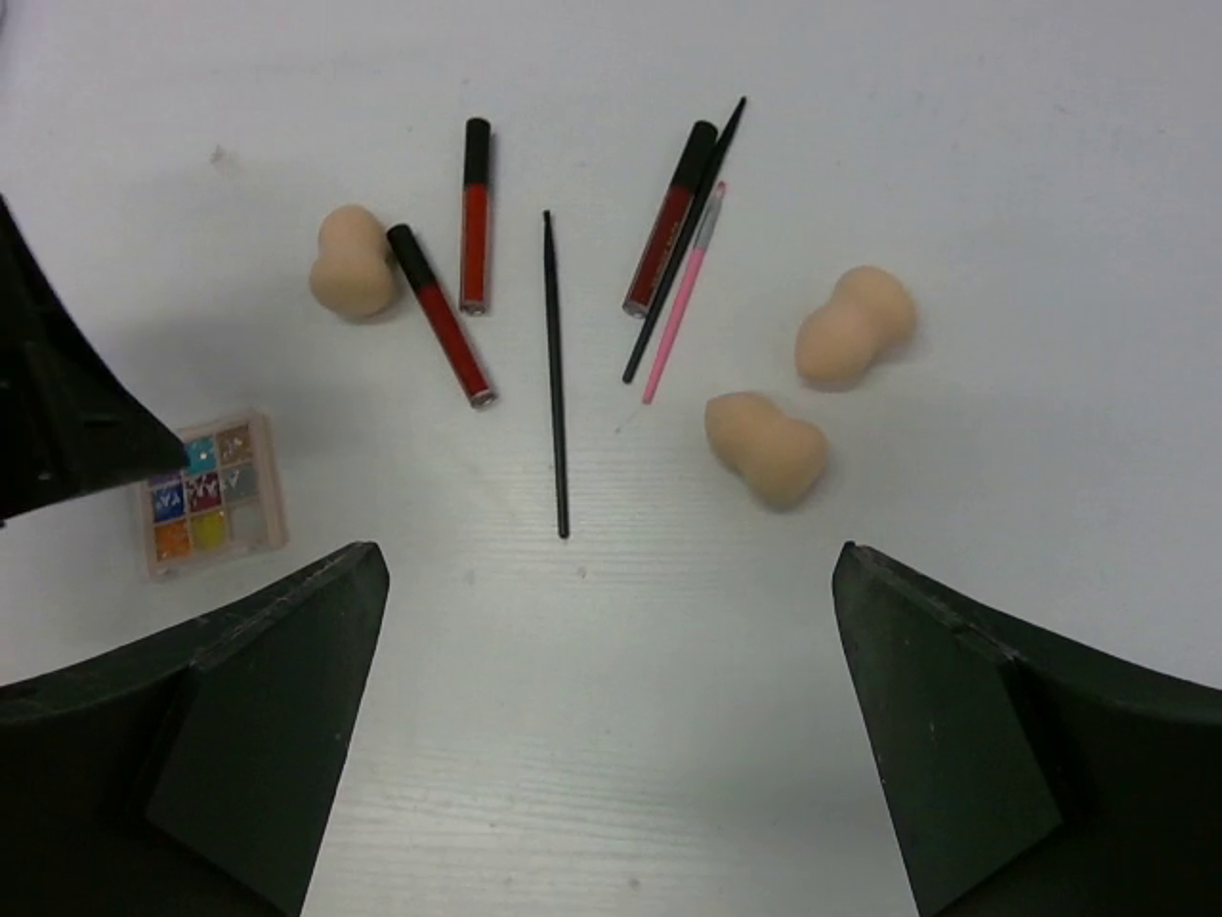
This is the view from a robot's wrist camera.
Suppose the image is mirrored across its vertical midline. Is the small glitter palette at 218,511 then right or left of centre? Right
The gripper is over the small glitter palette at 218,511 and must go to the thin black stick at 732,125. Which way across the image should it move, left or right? Right
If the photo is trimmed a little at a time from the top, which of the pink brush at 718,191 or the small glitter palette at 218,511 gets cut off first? The pink brush
